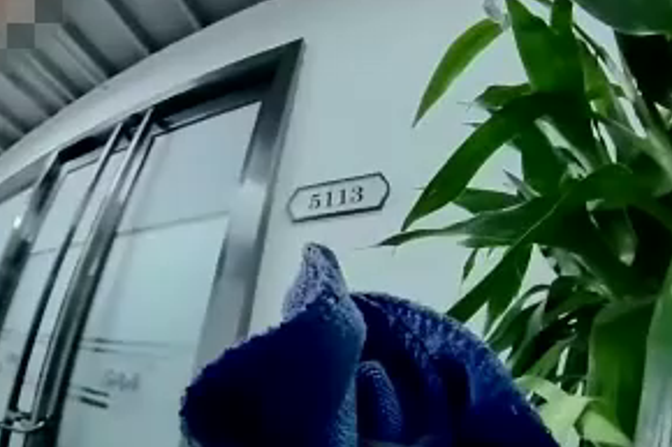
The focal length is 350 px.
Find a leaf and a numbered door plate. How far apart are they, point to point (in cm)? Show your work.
Leaf: at (464, 49), depth ≈ 37.6 cm
Numbered door plate: at (360, 193), depth ≈ 83.1 cm
Offset across the image ≈ 12.1 cm
Depth offset = 83.1 − 37.6 = 45.5 cm
Total distance = √(offset across the image² + depth offset²) = √(12.1² + 45.5²) = 47.1 cm
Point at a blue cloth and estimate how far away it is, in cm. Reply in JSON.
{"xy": [279, 413], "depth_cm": 8.0}
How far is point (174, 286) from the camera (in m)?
1.04
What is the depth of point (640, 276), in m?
0.22
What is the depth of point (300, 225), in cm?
86.6
